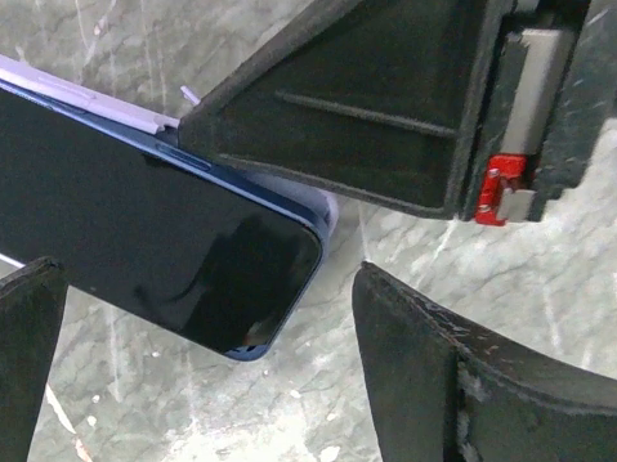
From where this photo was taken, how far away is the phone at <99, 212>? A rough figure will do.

17 centimeters.

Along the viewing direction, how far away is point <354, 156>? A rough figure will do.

16 centimeters.

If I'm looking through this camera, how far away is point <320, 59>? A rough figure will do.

14 centimeters.

